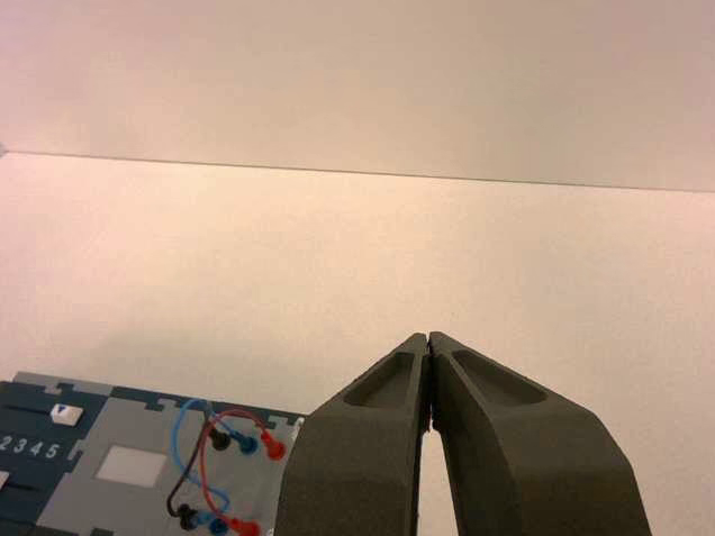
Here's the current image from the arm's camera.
- depth check: the sliders at [66, 415] vs the spot at [378, 394], which is farther
- As for the sliders at [66, 415] and the spot at [378, 394], the farther away is the sliders at [66, 415].
- Given the spot at [302, 255] and the spot at [591, 379], return the one farther from the camera.
- Between the spot at [302, 255] and the spot at [591, 379], the greater distance from the camera belongs to the spot at [302, 255].
- Is it the case that the spot at [270, 364] is closer to the camera than the spot at [694, 429]?
- No.
- What margin of depth does the spot at [418, 209] have over the spot at [283, 435]?
- From the camera, the spot at [418, 209] is more distant than the spot at [283, 435] by 21.5 centimeters.
- What is the Euclidean distance between the sliders at [66, 415] and the spot at [694, 429]?
- The straight-line distance between the sliders at [66, 415] and the spot at [694, 429] is 50.8 centimeters.
